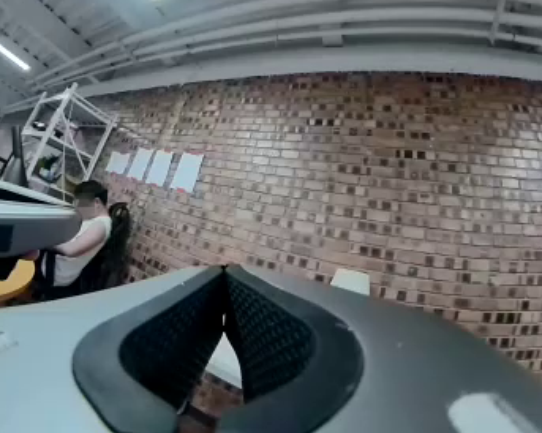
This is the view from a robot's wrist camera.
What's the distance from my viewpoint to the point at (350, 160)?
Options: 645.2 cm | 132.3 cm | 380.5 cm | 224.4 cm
132.3 cm
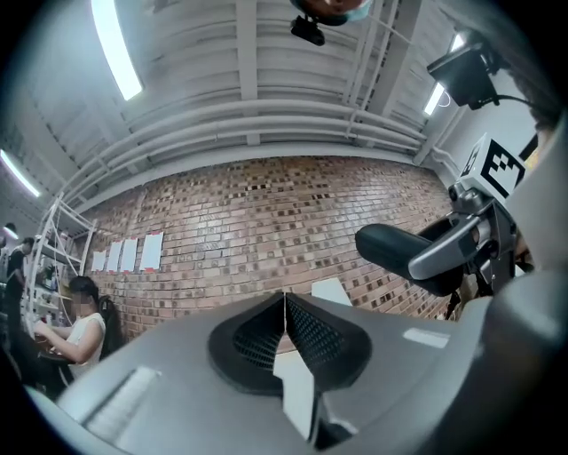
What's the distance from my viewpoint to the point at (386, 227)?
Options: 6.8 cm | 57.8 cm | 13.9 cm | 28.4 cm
13.9 cm
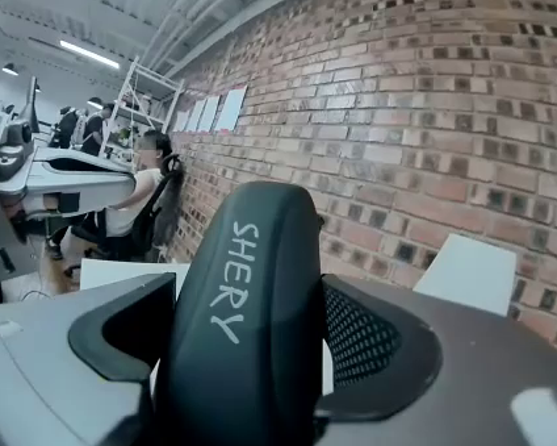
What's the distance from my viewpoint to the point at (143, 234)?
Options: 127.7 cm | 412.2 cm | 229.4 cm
127.7 cm
